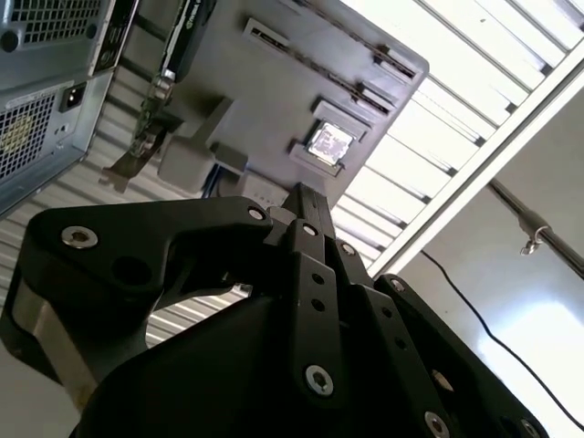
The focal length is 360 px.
[request] Find the depth of point (544, 370).
[reply] About 185.7 centimeters.
[request] I need the depth offset of point (440, 305) relative to point (225, 182), please.
[reply] About 127.5 centimeters.
[request] From the camera, how far is point (28, 274)?
[reply] About 6.7 centimeters.
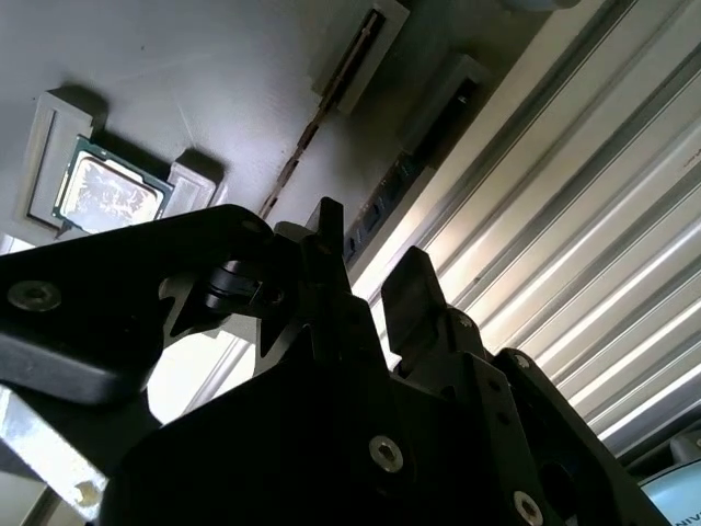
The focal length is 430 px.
[request] Find the depth of point (110, 372).
[reply] About 6.3 centimeters.
[request] From the camera, how far is point (510, 247)?
[reply] About 20.0 centimeters.
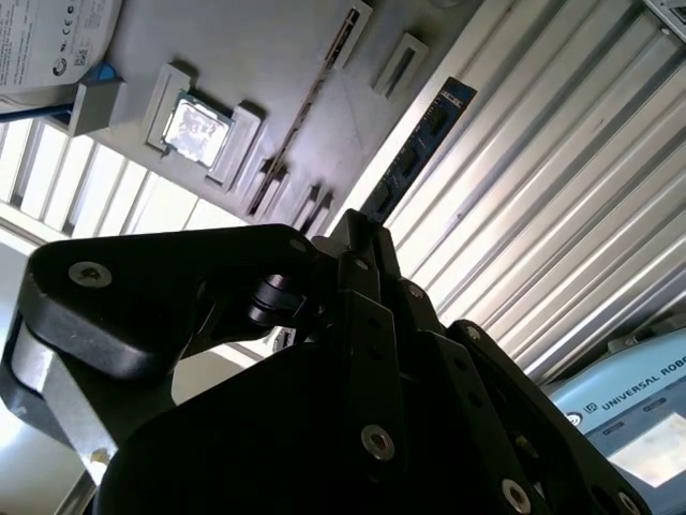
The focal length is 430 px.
[request] Find the depth of point (497, 400).
[reply] About 10.2 centimeters.
[request] From the camera, how far is point (264, 150)?
[reply] About 27.6 centimeters.
